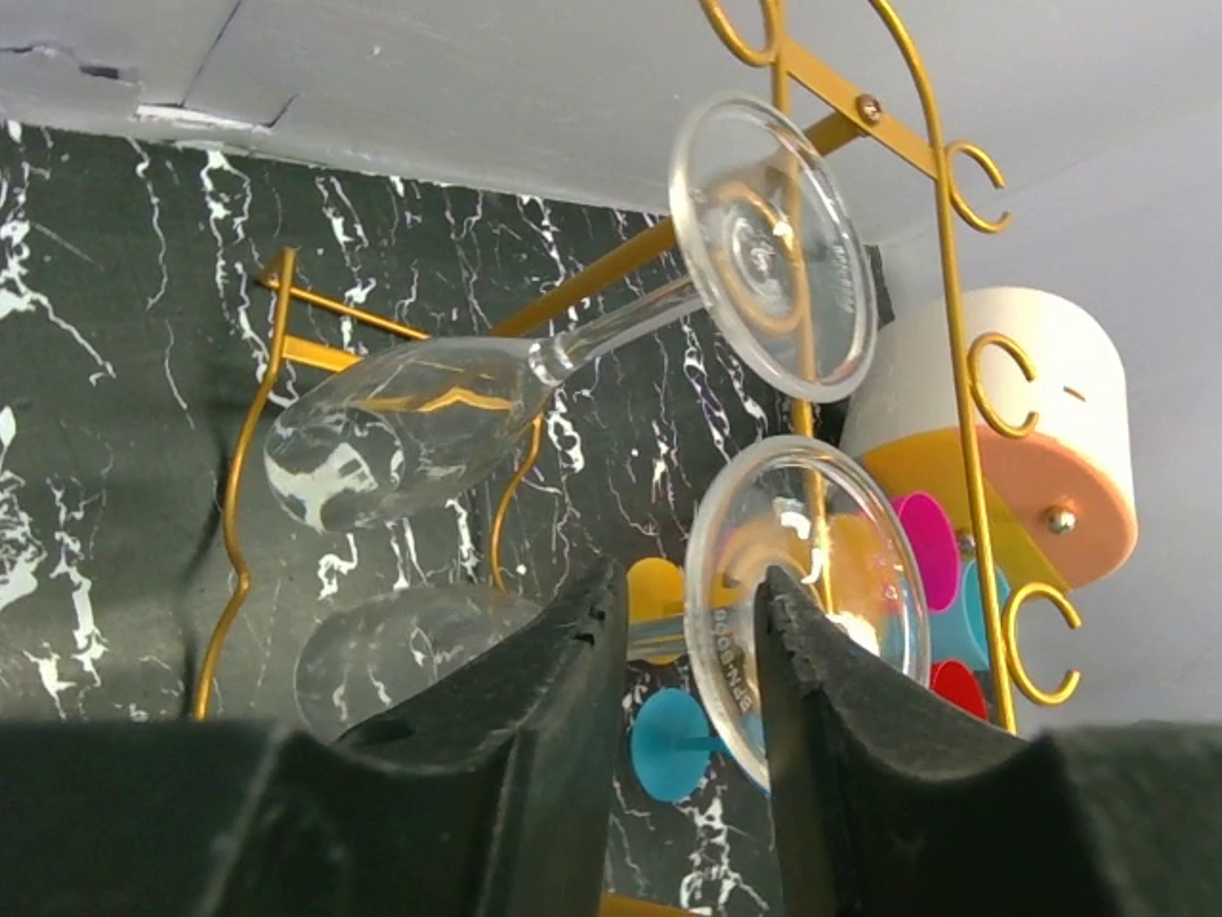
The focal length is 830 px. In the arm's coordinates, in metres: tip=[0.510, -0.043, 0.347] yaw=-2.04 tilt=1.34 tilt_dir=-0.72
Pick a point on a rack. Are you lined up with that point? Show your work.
Rack: pixel (858, 119)
Going straight down, the gripper lands at: (151, 684)
Error right in the picture ≈ 0.067 m
Error up in the picture ≈ 0.146 m
Picture right, in the arm's axes = (cos(yaw), sin(yaw)) = (cos(-2.04), sin(-2.04)) = (-0.452, -0.892)
Picture up, in the arm's axes = (-sin(yaw), cos(yaw)) = (0.892, -0.452)
Move = error right × picture right + error up × picture up = 0.067 × (-0.452, -0.892) + 0.146 × (0.892, -0.452) = (0.100, -0.126) m
Target = tip + move = (0.510, -0.043) + (0.100, -0.126) = (0.610, -0.169) m
Distance to move = √(0.100² + (-0.126)²) = 0.161 m
Lined up (within 0.02 m)? 0.161 ≥ 0.02, so no
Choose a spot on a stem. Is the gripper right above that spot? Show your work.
Stem: pixel (569, 348)
Going straight down, the gripper lands at: (151, 684)
Error right in the picture ≈ 0.022 m
Error up in the picture ≈ 0.077 m
Picture right, in the arm's axes = (cos(yaw), sin(yaw)) = (cos(-2.04), sin(-2.04)) = (-0.452, -0.892)
Picture up, in the arm's axes = (-sin(yaw), cos(yaw)) = (0.892, -0.452)
Move = error right × picture right + error up × picture up = 0.022 × (-0.452, -0.892) + 0.077 × (0.892, -0.452) = (0.059, -0.054) m
Target = tip + move = (0.510, -0.043) + (0.059, -0.054) = (0.569, -0.097) m
Distance to move = √(0.059² + (-0.054)²) = 0.080 m
Lined up (within 0.02 m)? 0.080 ≥ 0.02, so no
